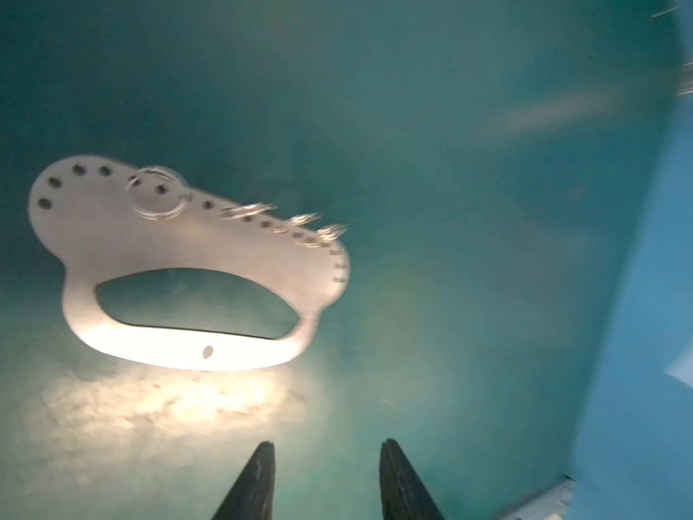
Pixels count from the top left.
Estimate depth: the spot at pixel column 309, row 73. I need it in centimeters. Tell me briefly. 16.0 cm.
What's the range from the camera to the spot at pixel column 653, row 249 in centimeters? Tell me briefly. Close to 54.2 cm.
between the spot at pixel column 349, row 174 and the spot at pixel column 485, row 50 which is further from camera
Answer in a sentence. The spot at pixel column 485, row 50, it's more distant.
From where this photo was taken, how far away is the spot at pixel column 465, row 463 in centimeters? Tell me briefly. Around 32.6 cm.
